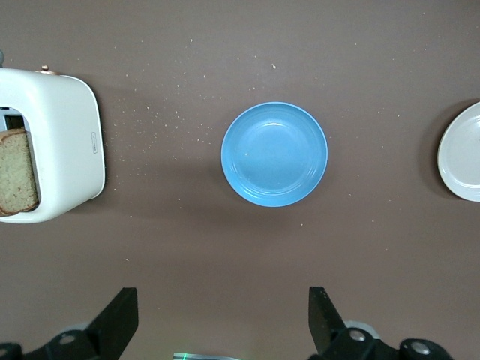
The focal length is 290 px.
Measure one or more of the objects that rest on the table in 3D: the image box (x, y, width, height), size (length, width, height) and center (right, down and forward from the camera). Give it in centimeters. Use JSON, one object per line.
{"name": "blue plate", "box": [221, 102, 107, 105], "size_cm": [19.2, 19.2, 2.0], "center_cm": [6.4, -4.6, 55.4]}

